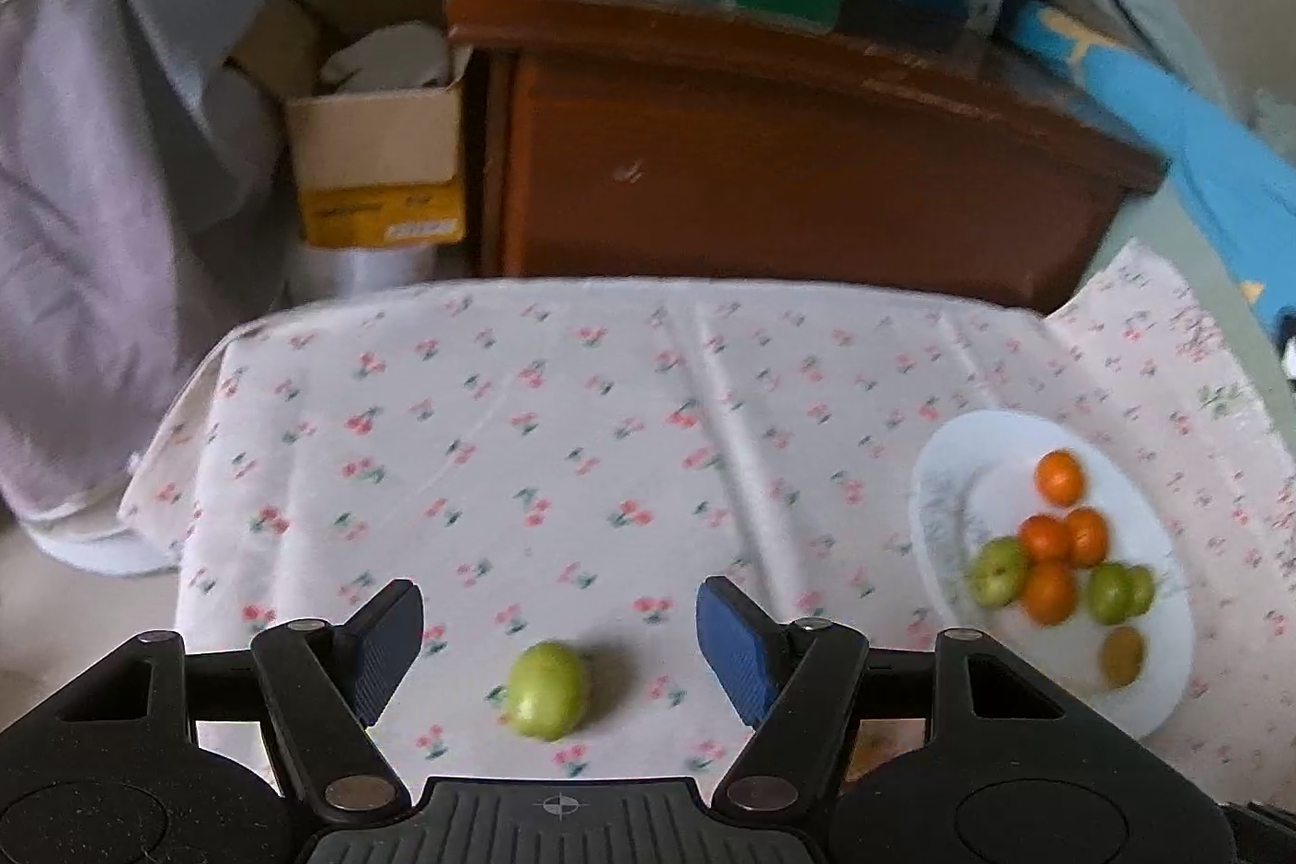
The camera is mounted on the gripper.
- With the loose green fruit at (549, 689) as the fixed target, is the cardboard box at (377, 158) moved down or up in the image?
- down
- In the photo, does the loose green fruit at (549, 689) lie right or left of the brown wooden cabinet at (793, 178)?
- left
- Considering only width, is the loose green fruit at (549, 689) too wide to pass between fingers opened to 6 centimeters? (Y/N)
- N
- The loose green fruit at (549, 689) is staying where it is; to get the brown wooden cabinet at (793, 178) there, must it go farther from the camera or closer to it?
- closer
- depth check: moving the cardboard box at (377, 158) to the loose green fruit at (549, 689), does it go closer to the camera or farther from it?
- closer
- Measured against the cardboard box at (377, 158), does the brown wooden cabinet at (793, 178) sit left or right in the frame?
- right
- The brown wooden cabinet at (793, 178) won't move. To reach it, does the loose green fruit at (549, 689) go up or down in the image?
- up
